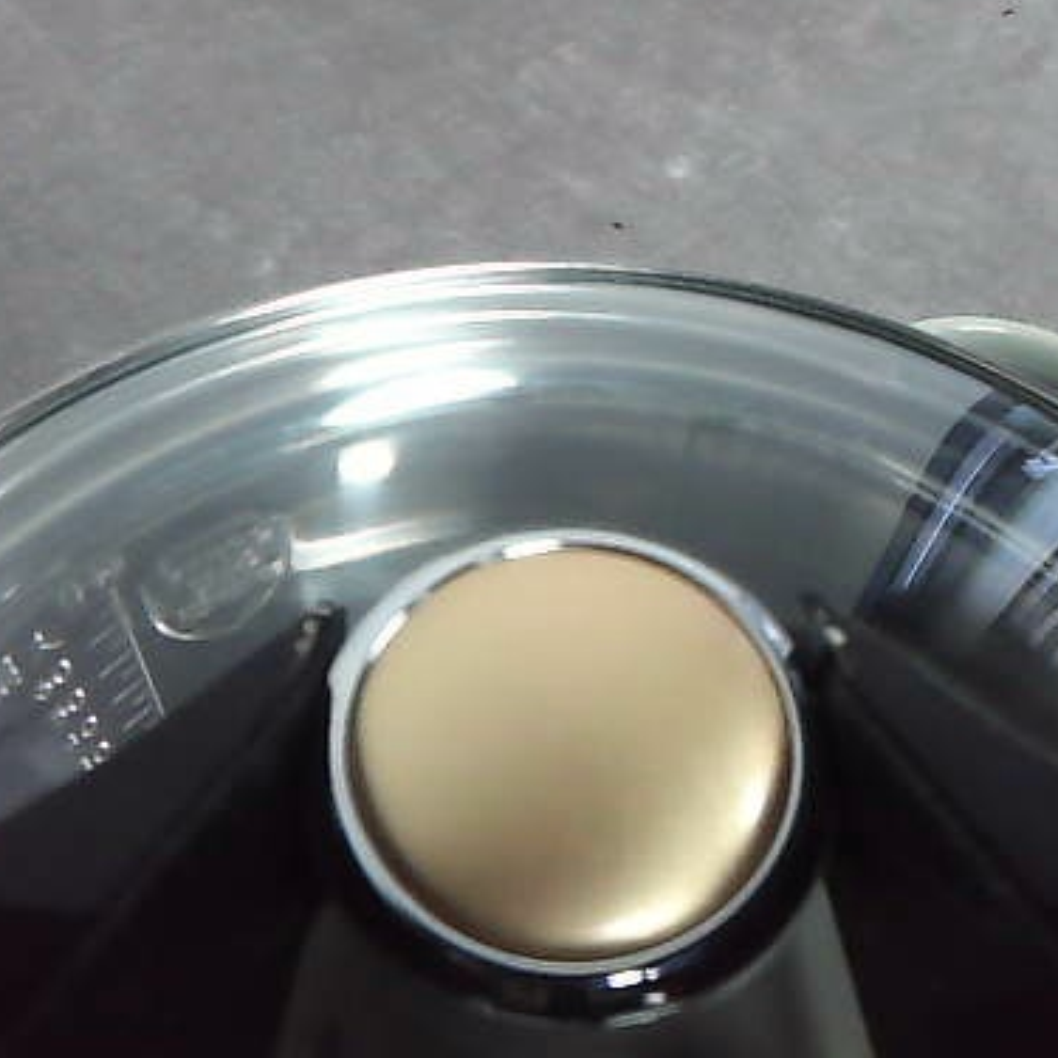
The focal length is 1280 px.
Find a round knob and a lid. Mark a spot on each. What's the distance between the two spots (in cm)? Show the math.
Round knob: pixel (568, 726), depth ~ 10.7 cm
Lid: pixel (768, 466), depth ~ 20.3 cm
Difference across the image ~ 3.5 cm
Depth difference = 20.3 - 10.7 = 9.6 cm
Straight-line distance = sqrt(difference across the image**2 + depth difference**2) = sqrt(3.5**2 + 9.6**2) = 10.2 cm
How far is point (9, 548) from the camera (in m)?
0.194
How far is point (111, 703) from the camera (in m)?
0.192
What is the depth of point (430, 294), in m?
0.209
